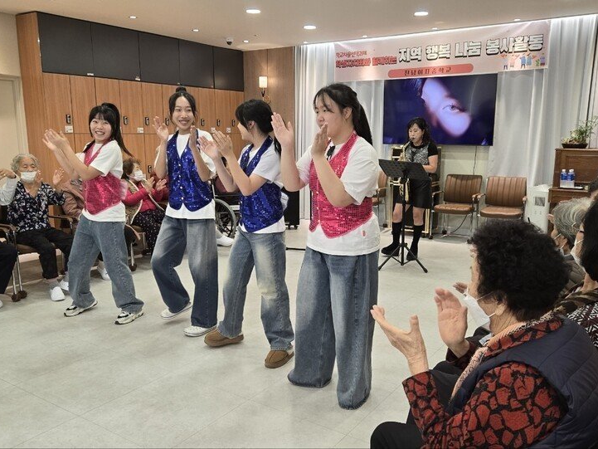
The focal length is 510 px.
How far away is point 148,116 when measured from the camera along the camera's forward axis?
739cm

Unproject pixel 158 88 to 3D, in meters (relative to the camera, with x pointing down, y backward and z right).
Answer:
(-1.96, -7.43, -2.02)

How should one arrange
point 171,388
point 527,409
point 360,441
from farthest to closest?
point 171,388, point 360,441, point 527,409

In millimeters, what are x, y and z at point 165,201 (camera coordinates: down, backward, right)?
(-264, -5869, -1514)

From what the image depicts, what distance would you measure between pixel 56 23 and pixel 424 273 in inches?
202

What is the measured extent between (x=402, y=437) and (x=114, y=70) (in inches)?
258

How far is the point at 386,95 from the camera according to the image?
759 centimetres

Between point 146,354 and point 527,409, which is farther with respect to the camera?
point 146,354

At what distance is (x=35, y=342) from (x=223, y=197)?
3.46 meters

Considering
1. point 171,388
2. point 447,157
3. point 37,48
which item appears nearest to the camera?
point 171,388

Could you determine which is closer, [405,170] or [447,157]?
[405,170]

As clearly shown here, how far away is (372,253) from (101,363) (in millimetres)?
1798

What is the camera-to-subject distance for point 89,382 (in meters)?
2.85

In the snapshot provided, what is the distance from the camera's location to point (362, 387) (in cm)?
253

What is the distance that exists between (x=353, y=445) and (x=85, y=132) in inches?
226

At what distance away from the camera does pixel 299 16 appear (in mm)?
6028

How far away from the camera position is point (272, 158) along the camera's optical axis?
2.77 metres

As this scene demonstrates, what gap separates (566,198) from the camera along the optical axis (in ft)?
19.0

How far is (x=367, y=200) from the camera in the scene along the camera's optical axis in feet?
7.85

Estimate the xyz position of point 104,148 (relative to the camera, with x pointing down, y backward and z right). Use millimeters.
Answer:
(-515, -3496, -1314)

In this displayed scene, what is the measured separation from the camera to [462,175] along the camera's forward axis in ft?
23.3

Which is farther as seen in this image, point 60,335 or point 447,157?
point 447,157

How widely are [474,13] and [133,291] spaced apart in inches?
188
